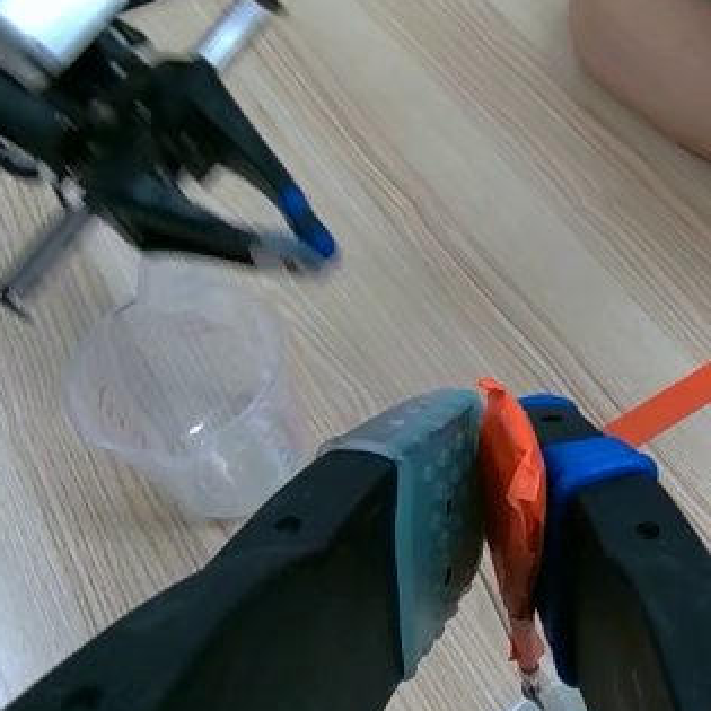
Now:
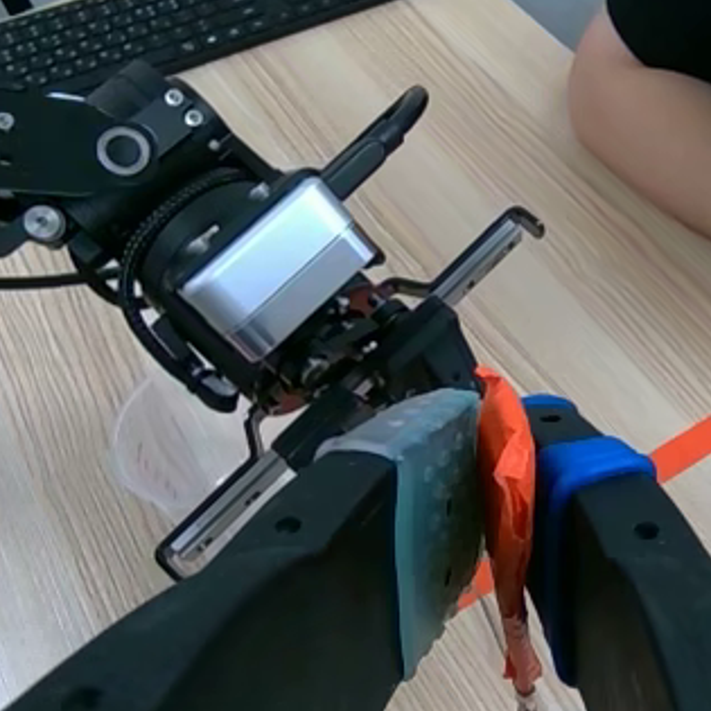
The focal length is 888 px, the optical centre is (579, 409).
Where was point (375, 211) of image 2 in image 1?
[360, 140]
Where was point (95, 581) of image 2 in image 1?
[64, 534]
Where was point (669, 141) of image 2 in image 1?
[675, 61]
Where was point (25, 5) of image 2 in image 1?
out of view
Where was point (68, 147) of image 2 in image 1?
moved
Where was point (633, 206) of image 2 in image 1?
[637, 136]
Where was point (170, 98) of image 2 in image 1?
moved
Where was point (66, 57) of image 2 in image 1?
out of view
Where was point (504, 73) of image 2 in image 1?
out of view
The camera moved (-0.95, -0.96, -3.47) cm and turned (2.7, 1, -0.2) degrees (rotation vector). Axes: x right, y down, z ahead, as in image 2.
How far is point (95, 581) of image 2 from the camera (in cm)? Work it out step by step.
Same point in image 1: (64, 534)
Lens distortion: too large to triangulate
Depth ≈ 46.9 cm
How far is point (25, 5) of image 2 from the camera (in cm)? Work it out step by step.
Same point in image 1: out of view, so can't triangulate
Depth ≈ 79.9 cm
